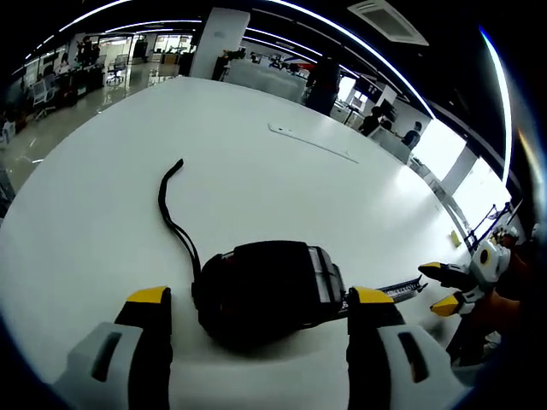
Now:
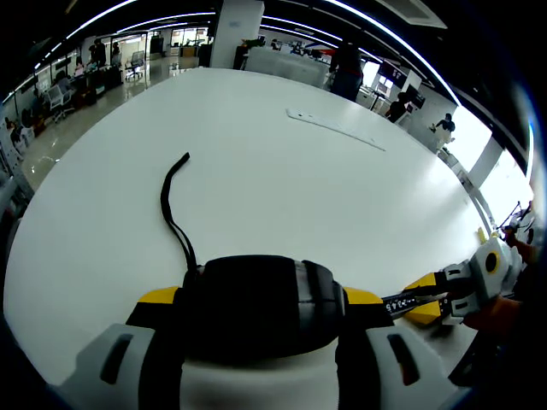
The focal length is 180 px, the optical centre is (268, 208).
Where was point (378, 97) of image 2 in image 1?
[352, 112]
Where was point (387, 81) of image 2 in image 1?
[362, 96]
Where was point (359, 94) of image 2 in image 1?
[333, 108]
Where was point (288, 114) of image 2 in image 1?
[270, 128]
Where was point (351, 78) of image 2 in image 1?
[328, 93]
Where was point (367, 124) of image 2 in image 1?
[342, 138]
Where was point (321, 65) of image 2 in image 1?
[299, 79]
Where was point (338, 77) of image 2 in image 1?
[315, 92]
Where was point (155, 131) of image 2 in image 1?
[146, 136]
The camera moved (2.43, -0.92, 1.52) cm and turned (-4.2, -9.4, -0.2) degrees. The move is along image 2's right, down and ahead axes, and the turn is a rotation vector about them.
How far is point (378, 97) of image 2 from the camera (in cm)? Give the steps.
In image 1: (352, 112)
Lens distortion: too large to triangulate
Estimated depth ≈ 242.6 cm
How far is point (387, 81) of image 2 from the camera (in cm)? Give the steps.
In image 1: (362, 96)
Lens distortion: too large to triangulate
Estimated depth ≈ 214.7 cm
